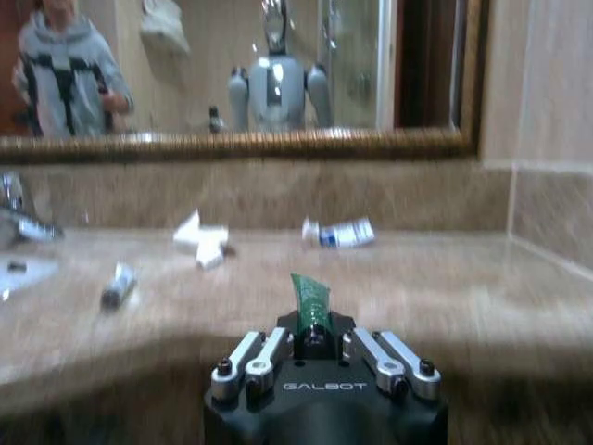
<question>how far away is the spot at (195, 324) from the camera in this shot
In centimeters, please.</question>
<answer>Around 38.9cm</answer>
<question>The spot at (438, 339) — depth, in centimeters?</question>
<answer>Around 36.0cm</answer>
<question>From this vantage point, how far off is the spot at (94, 381), in centimeters?</question>
<answer>Around 35.2cm</answer>
